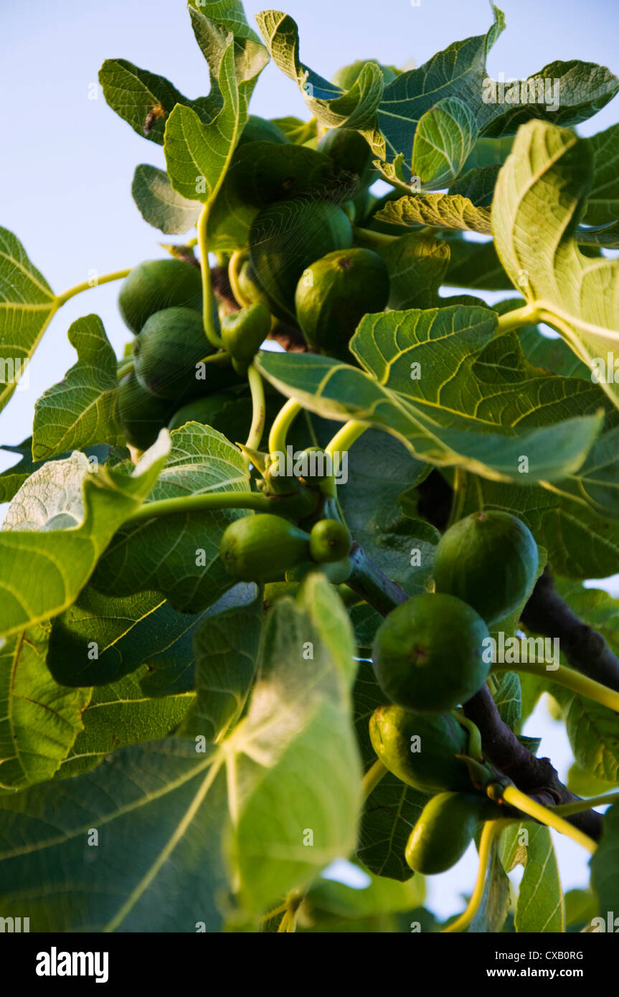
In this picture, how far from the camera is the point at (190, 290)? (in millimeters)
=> 589 mm.
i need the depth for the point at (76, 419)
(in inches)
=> 24 in.
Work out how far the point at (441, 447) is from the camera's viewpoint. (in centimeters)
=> 40 cm.
